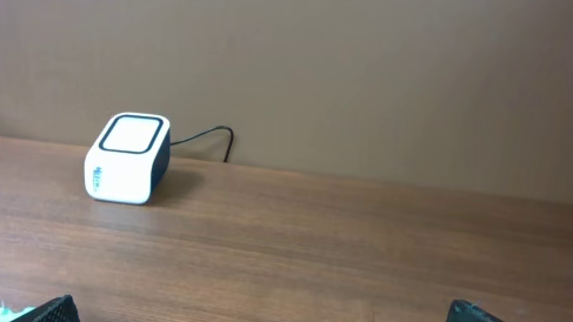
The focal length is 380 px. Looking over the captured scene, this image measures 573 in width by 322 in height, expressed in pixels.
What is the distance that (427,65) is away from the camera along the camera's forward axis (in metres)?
0.56

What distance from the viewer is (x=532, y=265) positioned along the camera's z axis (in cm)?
46.0

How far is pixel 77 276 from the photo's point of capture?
0.35 m

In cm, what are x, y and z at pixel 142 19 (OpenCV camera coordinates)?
(-21.7, -21.3, 56.8)

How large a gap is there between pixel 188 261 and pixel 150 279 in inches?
1.78

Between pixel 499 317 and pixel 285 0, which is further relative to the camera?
pixel 285 0

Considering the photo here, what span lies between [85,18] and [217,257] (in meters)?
0.43

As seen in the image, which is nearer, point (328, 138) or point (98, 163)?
point (98, 163)

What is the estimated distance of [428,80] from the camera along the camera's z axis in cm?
57.1

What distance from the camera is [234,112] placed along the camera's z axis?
0.61 m

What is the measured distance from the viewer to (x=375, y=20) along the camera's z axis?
546 millimetres

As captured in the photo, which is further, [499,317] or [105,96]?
[105,96]

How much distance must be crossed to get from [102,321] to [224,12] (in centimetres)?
43.6

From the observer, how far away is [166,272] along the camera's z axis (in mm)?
373

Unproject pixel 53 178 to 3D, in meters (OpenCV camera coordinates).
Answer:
(-0.338, 0.024, 0.529)

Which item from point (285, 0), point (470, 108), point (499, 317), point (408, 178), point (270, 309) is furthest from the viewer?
point (408, 178)

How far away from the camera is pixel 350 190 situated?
0.59m

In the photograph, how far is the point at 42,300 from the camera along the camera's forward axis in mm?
320

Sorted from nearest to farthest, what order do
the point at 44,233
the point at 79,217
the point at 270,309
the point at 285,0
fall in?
the point at 270,309, the point at 44,233, the point at 79,217, the point at 285,0

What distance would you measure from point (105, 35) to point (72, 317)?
1.944 feet

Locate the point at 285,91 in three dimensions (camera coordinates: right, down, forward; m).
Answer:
(-0.003, -0.107, 0.593)

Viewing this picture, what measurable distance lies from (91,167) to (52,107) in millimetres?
248

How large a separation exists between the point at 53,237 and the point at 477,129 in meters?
0.59
